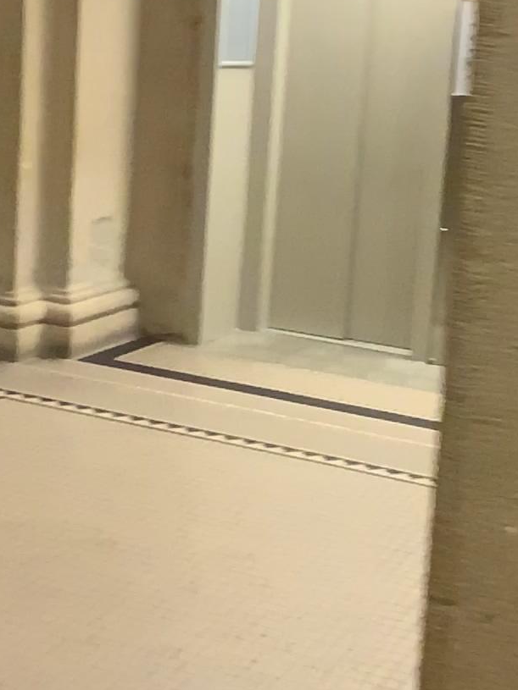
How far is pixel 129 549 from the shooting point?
12.9 feet

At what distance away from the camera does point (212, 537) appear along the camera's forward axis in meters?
4.05

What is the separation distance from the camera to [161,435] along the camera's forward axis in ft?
16.2

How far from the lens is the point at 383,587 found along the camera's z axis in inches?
147

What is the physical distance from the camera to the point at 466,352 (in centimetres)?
96

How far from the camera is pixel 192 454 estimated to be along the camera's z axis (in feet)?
15.6

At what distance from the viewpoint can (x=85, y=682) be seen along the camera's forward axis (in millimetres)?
3178

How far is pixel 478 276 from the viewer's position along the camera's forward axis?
0.95 meters

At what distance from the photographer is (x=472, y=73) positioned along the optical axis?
92 cm
